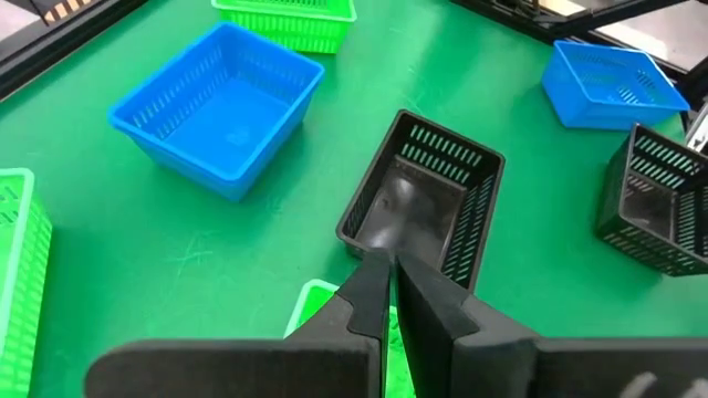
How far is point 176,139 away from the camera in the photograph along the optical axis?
32.7cm

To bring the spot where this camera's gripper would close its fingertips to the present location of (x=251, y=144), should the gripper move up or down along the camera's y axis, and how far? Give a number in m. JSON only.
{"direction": "up", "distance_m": 0.074}

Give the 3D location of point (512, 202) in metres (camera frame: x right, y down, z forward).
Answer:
(0.168, 0.001, 0.386)

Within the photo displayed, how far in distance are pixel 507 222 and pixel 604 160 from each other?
19.6cm

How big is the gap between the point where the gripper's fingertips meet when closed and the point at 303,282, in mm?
199

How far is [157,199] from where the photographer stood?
0.304 metres

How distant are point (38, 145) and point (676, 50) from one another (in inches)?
35.30

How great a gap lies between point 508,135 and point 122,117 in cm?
40.2

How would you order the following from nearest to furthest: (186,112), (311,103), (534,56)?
1. (186,112)
2. (311,103)
3. (534,56)

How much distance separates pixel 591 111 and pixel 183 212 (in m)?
0.472

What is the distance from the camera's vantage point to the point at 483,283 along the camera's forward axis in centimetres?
32.9

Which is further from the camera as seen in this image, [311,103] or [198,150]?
[311,103]

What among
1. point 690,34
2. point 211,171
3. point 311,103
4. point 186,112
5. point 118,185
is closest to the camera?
point 211,171

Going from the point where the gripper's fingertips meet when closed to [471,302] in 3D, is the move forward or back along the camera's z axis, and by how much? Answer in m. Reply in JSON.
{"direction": "back", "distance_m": 0.040}

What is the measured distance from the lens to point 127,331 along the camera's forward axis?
0.251 m

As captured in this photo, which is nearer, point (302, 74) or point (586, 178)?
point (302, 74)

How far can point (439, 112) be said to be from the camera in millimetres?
432

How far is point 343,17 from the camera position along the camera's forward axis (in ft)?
1.311

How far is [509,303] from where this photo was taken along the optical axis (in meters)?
0.324

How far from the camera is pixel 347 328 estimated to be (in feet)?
0.197

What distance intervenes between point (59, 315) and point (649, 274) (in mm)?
535

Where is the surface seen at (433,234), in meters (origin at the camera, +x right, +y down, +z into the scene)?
(0.072, 0.031, 0.342)

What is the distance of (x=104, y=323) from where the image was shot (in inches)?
9.86

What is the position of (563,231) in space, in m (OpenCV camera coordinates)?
(0.221, 0.032, 0.380)

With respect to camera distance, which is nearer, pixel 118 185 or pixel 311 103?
pixel 118 185

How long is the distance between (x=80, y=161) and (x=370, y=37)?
35.9 cm

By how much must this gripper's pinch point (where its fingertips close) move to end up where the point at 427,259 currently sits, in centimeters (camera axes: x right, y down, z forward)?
(5.4, 3.3, 21.8)
